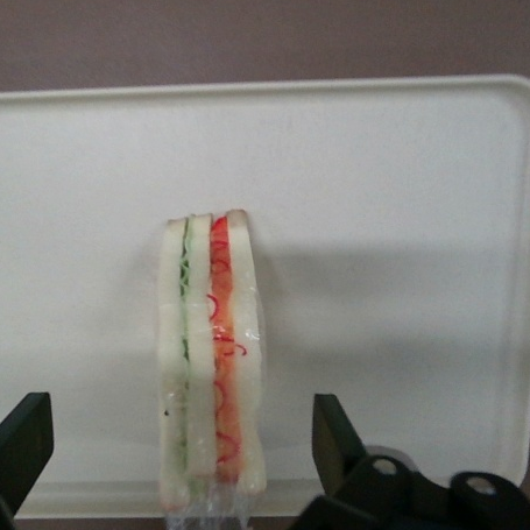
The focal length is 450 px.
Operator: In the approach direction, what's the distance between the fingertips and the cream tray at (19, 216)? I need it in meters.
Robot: about 0.114 meters
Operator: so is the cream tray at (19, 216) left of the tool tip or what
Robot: yes
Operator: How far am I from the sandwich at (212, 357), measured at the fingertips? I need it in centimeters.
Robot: about 5.4 centimeters
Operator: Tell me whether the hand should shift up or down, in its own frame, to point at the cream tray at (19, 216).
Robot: up
